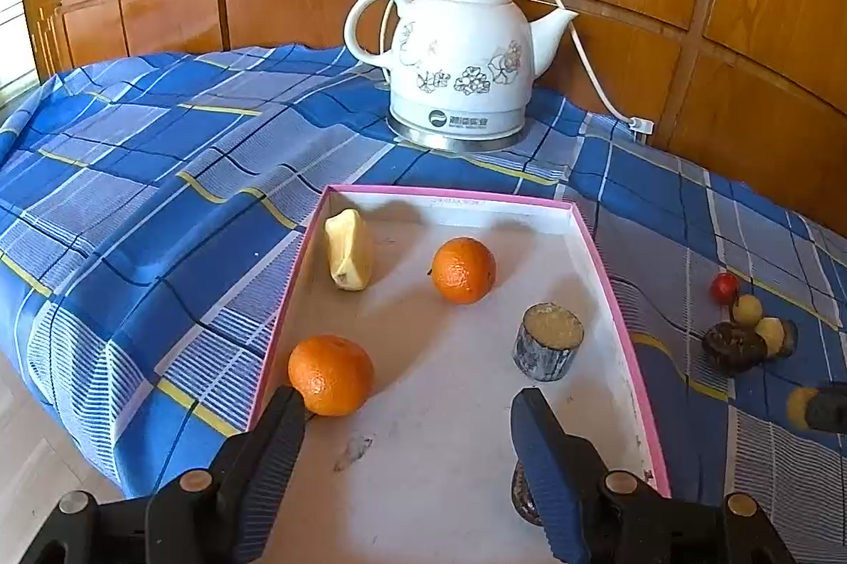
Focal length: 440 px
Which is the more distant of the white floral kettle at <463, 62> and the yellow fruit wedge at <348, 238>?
The white floral kettle is further.
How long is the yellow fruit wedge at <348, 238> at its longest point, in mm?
around 51 mm
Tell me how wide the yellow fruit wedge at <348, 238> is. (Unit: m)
Around 0.027 m across.
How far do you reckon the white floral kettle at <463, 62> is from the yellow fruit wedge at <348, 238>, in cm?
My estimate is 21.6 cm.
